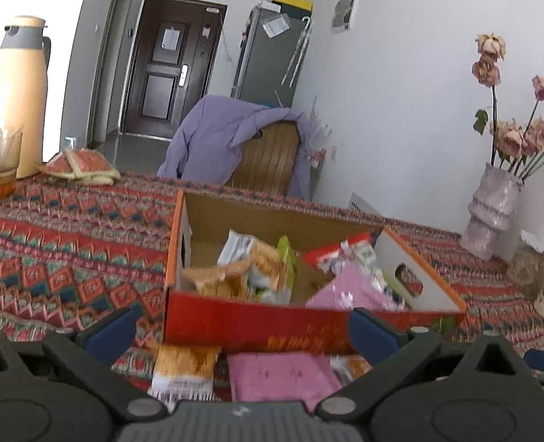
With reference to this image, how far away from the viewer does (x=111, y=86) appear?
3.467 m

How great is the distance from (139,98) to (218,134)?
12.149 ft

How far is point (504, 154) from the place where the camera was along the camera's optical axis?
642 millimetres

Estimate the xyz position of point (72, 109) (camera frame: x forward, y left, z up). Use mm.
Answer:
(2447, 1744, 1012)

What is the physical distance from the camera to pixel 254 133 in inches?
48.87

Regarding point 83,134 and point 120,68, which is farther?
point 120,68

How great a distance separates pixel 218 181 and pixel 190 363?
107.1cm

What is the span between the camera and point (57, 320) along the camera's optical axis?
0.810ft

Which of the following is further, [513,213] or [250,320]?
[513,213]

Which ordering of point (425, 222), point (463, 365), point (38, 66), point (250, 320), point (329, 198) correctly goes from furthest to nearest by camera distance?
point (329, 198) → point (425, 222) → point (38, 66) → point (250, 320) → point (463, 365)

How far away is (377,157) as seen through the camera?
159.3cm

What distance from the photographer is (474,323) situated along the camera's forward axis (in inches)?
17.38

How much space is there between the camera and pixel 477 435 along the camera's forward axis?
4.3cm

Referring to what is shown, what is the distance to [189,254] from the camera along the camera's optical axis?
0.408m

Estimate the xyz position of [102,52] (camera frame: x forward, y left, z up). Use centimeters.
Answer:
(286.4, 176.0, 182.1)

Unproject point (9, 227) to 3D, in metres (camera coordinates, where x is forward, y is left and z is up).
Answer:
(0.346, 0.353, -0.007)

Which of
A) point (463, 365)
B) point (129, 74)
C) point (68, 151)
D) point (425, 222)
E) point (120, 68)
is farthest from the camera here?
point (129, 74)

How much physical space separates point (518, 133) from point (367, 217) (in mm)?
432

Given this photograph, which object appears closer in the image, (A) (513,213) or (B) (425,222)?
(A) (513,213)

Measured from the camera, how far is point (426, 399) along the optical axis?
2.26 inches

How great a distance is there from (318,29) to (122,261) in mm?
2902

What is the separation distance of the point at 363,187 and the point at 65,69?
7.800ft

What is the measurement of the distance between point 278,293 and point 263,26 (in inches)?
120.15
